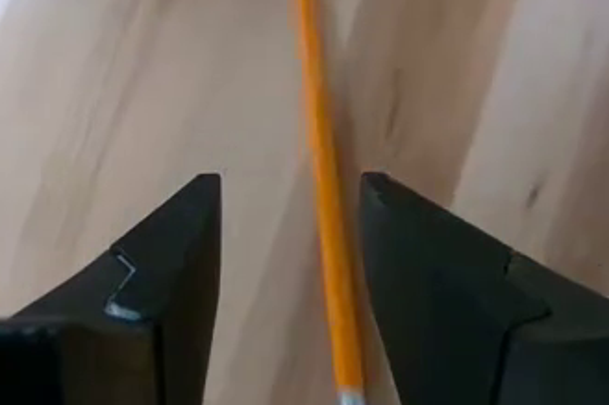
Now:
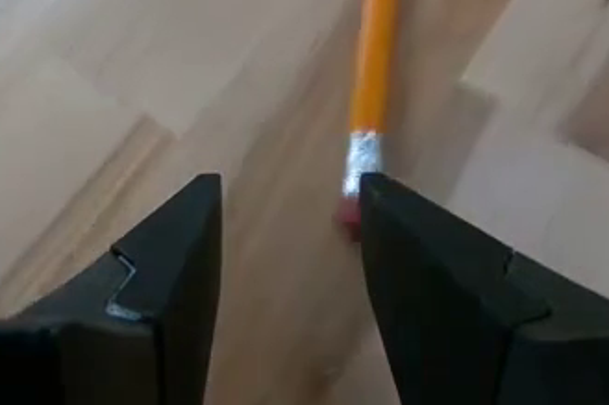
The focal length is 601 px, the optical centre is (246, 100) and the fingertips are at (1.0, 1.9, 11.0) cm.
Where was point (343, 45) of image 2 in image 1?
[316, 287]
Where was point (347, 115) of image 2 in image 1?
[333, 375]
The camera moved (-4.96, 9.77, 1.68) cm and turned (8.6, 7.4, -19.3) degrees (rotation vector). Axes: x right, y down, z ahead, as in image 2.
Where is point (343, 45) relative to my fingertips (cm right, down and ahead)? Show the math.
Match in image 1: (316, 287)
Lens distortion: small
Corrected for the turn = (316, 287) rotated by (-8.6, -7.4, 19.3) degrees = (156, 390)
Disparity in y = 390 − 45 = 345 px
Pixels from centre = 390 − 100 = 290 px
Depth = (focal length × move down − pixels from centre × move ahead) ÷ disparity = (601 × 9.77 − 290 × 1.68) ÷ 345 = (5871.77 − 487.2) ÷ 345 = 5384.57 ÷ 345 = 15.6 cm
Right of the camera = (x − centre x) × depth ÷ focal length = (343 − 246) × 15.6 ÷ 601 = 2.5 cm
Down from the camera = (y − centre y) × depth ÷ focal length = (45 − 100) × 15.6 ÷ 601 = -1.4 cm
Offset = (right, down, depth) − fingertips = (2.5, -1.4, 15.6) − (1.0, 1.9, 11.0) = (1.5, -3.3, 4.6) cm
If I closed now, would that point be between the fingertips? no
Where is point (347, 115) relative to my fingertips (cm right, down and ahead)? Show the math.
Match in image 1: (333, 375)
Lens distortion: small
Corrected for the turn = (333, 375) rotated by (-8.6, -7.4, 19.3) degrees = (140, 493)
Disparity in y = 493 − 115 = 378 px
Pixels from centre = 493 − 100 = 393 px
Depth = (focal length × move down − pixels from centre × move ahead) ÷ disparity = (601 × 9.77 − 393 × 1.68) ÷ 378 = (5871.77 − 660.24) ÷ 378 = 5211.53 ÷ 378 = 13.8 cm
Right of the camera = (x − centre x) × depth ÷ focal length = (347 − 246) × 13.8 ÷ 601 = 2.3 cm
Down from the camera = (y − centre y) × depth ÷ focal length = (115 − 100) × 13.8 ÷ 601 = 0.3 cm
Offset = (right, down, depth) − fingertips = (2.3, 0.3, 13.8) − (1.0, 1.9, 11.0) = (1.3, -1.6, 2.8) cm
If I closed now, would that point be between the fingertips? no
